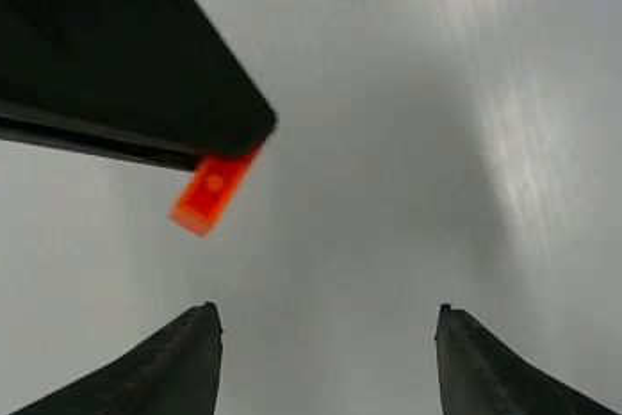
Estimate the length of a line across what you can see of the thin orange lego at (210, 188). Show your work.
True size ≈ 1.6 cm
Edges: (187, 229), (229, 158)
Apparent size = √((229 − 187)² + (229 − 158)²) = 82 px
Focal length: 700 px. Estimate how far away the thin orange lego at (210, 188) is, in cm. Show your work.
Depth = focal length × true size / apparent size = 700 × 1.6 / 82 = 13.7 cm
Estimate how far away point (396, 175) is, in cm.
31.2
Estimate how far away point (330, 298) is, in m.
0.322
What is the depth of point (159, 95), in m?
0.117
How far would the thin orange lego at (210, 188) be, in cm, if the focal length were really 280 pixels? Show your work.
Depth = focal length × true size / apparent size = 280 × 1.6 / 82 = 5.5 cm
